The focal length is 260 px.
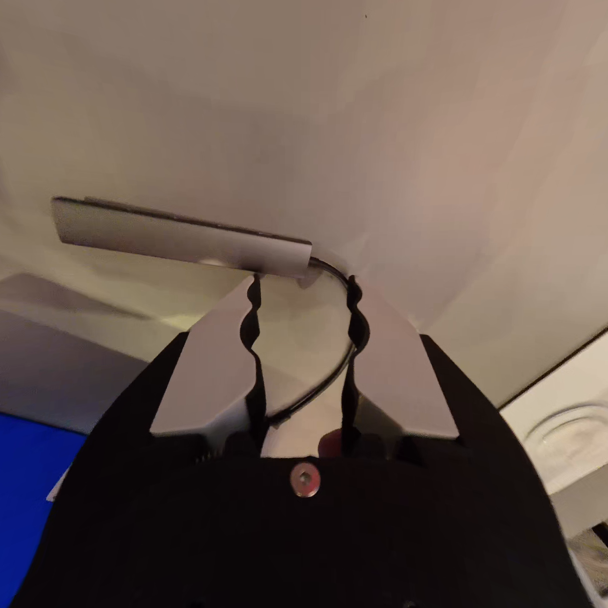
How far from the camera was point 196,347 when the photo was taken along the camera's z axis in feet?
0.278

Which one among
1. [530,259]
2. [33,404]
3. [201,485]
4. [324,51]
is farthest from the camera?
[33,404]

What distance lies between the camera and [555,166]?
13.7 centimetres

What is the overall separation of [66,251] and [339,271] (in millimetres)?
151

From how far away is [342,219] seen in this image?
142 mm

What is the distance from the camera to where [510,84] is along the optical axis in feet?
0.391

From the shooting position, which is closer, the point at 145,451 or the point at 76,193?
the point at 145,451

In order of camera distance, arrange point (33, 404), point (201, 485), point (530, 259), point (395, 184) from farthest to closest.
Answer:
point (33, 404), point (530, 259), point (395, 184), point (201, 485)

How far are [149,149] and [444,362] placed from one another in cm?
15.4

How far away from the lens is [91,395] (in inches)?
7.22

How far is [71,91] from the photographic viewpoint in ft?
0.357

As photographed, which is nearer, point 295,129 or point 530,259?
point 295,129

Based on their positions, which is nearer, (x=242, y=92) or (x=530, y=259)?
(x=242, y=92)

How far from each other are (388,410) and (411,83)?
0.141m

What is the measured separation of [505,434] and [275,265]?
0.119 metres

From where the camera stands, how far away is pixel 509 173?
137mm

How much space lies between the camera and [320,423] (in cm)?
21.6

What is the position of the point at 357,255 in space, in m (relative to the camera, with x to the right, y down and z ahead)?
(0.032, -0.029, 0.152)

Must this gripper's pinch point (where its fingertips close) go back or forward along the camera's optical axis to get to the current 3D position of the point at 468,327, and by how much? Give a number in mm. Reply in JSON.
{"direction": "forward", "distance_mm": 29}

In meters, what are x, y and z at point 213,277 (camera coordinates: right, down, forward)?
(-0.054, -0.016, 0.152)

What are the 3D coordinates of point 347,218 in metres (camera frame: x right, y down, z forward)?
(0.024, -0.047, 0.142)

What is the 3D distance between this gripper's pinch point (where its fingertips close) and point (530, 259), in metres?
0.143

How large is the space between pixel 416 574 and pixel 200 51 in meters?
0.172

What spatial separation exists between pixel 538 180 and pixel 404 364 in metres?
0.142

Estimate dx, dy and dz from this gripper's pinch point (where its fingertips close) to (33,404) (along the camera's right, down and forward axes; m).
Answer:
(-0.195, 0.087, 0.031)

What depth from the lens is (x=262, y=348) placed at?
17.7 centimetres

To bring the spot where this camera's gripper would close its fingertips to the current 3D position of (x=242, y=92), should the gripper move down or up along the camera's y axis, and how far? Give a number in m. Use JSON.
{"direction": "up", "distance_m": 0.079}
